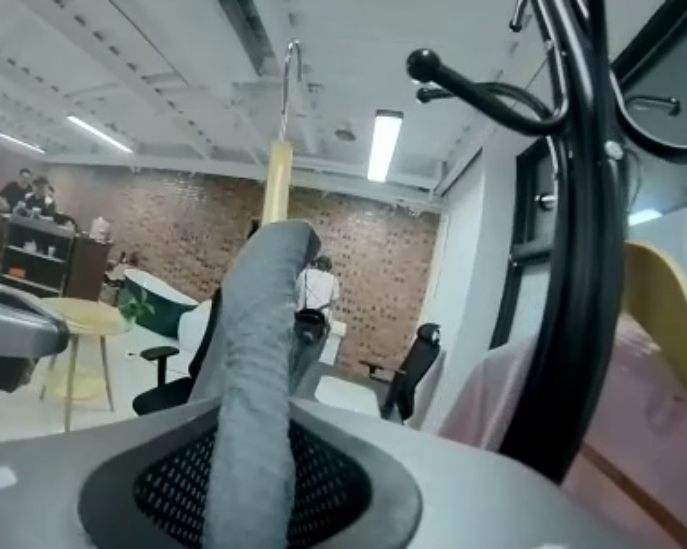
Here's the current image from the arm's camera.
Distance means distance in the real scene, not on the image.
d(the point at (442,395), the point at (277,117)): 314.9 cm
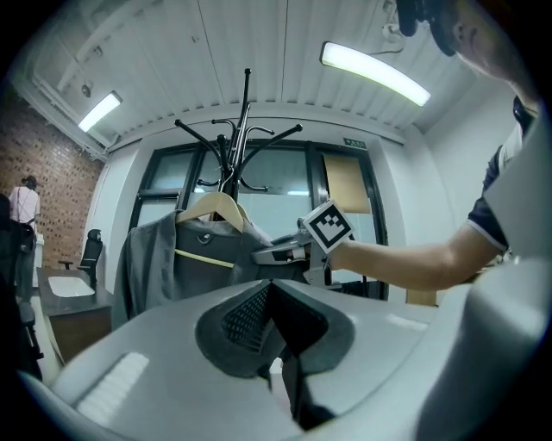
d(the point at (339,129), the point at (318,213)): 190.0 cm
